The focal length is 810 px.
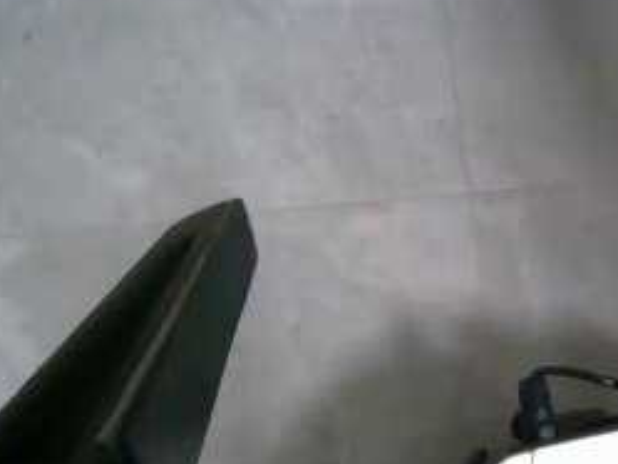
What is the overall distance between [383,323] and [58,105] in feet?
1.20

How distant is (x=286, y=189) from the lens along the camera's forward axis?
820 mm

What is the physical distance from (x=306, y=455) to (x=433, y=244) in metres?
0.23

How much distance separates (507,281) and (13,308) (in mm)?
454

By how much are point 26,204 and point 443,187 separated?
386mm

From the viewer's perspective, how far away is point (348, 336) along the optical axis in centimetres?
79.1

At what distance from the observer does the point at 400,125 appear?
2.733 ft

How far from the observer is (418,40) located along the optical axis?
0.85m

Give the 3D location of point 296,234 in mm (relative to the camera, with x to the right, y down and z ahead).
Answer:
(-9, 2, 812)

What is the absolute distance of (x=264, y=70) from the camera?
2.762 feet

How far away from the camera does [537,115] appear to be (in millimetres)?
836

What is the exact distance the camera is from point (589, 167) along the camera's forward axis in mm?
824

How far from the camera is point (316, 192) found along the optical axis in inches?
32.27

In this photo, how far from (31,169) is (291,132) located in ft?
0.78

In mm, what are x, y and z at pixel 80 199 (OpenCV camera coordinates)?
(-204, -29, 818)

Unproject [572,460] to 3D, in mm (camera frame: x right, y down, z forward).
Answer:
(180, 158, 536)

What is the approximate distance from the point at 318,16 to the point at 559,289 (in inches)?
14.60

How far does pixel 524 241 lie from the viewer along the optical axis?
807 millimetres
